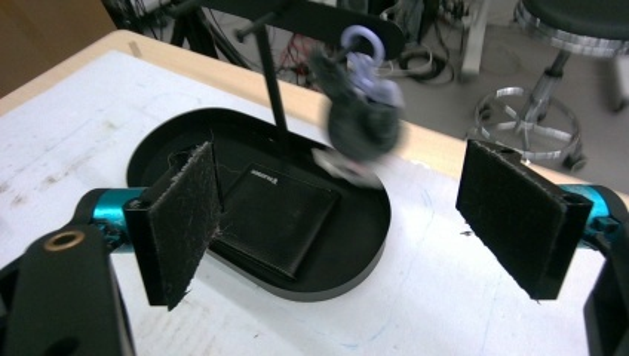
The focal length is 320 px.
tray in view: 1
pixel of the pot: Not in frame
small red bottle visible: 0
